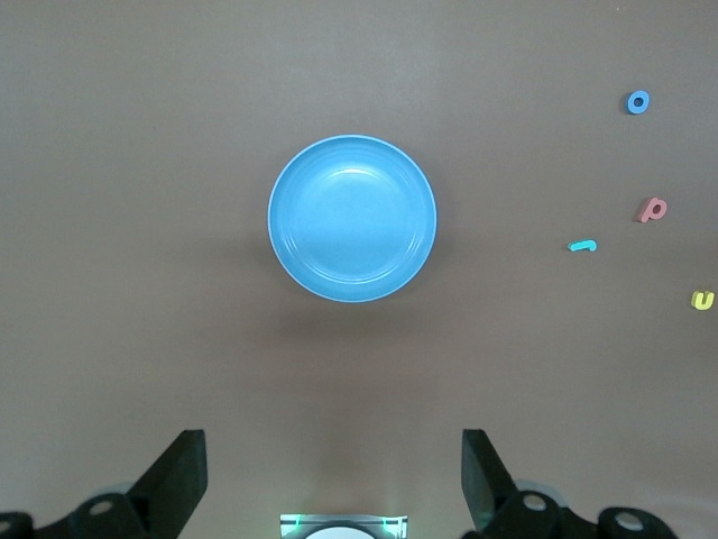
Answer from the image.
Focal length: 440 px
Aiming the end effector at the blue plate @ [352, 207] requires, in the camera image, a move up.
The blue plate is at a depth of 52.5 centimetres.
